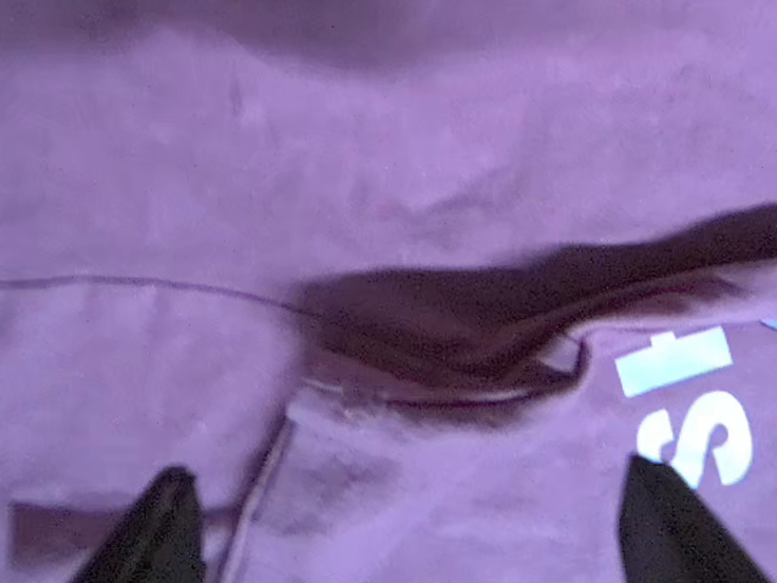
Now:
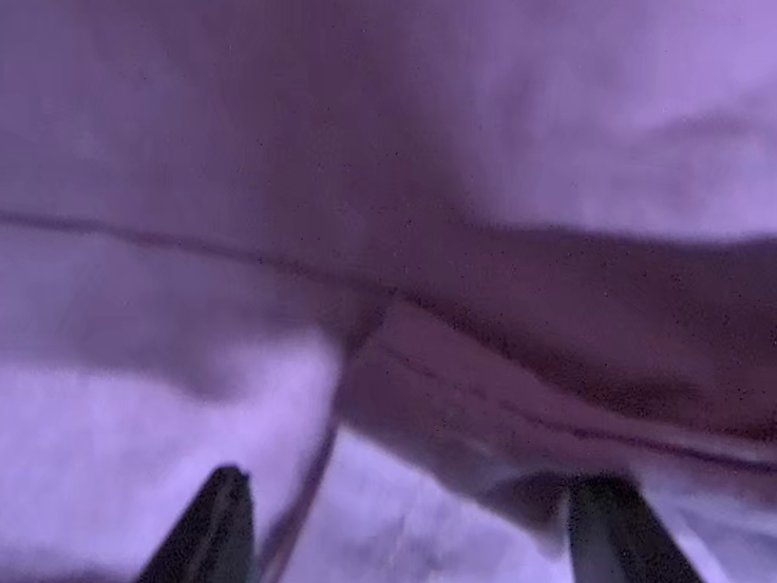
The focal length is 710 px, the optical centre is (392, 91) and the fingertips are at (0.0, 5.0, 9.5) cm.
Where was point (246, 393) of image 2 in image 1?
[232, 374]
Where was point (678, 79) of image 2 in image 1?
[435, 181]
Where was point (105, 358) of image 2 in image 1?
[156, 360]
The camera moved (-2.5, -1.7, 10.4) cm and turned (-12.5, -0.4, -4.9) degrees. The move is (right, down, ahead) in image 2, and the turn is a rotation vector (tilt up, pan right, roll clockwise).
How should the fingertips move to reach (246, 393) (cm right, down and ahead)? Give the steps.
In image 1: (232, 374)
Lens distortion: small
Corrected for the turn = (232, 374) rotated by (12.5, 0.4, 4.9) degrees = (230, 193)
Shift in y = 193 - 393 = -200 px
Pixels from centre = 193 - 91 = 102 px
Depth = (focal length * move down - pixels from centre * move ahead) / shift = (710 * (-1.7) - 102 * 10.4) / (-200) = (-1207 - 1060.8) / (-200) = -2267.8 / (-200) = 11.3 cm
Right of the camera: about -2.3 cm
Down from the camera: about 4.5 cm
Offset = (right, down, depth) - fingertips = (-2.3, 4.5, 11.3) - (0.0, 5.0, 9.5) = (-2.3, -0.5, 1.8) cm
Between the fingers? no
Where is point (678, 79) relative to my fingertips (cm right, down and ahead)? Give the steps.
In image 1: (435, 181)
Lens distortion: small
Corrected for the turn = (435, 181) rotated by (12.5, 0.4, 4.9) degrees = (439, 29)
Shift in x = 439 - 678 = -239 px
Pixels from centre = 439 - 392 = 47 px
Depth = (focal length * move right - pixels from centre * move ahead) / shift = (710 * (-2.5) - 47 * 10.4) / (-239) = (-1775 - 488.8) / (-239) = -2263.8 / (-239) = 9.5 cm
Right of the camera = (x - centre x) * depth / focal length = (678 - 392) * 9.5 / 710 = 3.8 cm
Down from the camera = (y - centre y) * depth / focal length = (79 - 91) * 9.5 / 710 = -0.2 cm
Offset = (right, down, depth) - fingertips = (3.8, -0.2, 9.5) - (0.0, 5.0, 9.5) = (3.8, -5.2, 0.0) cm
Between the fingers? no
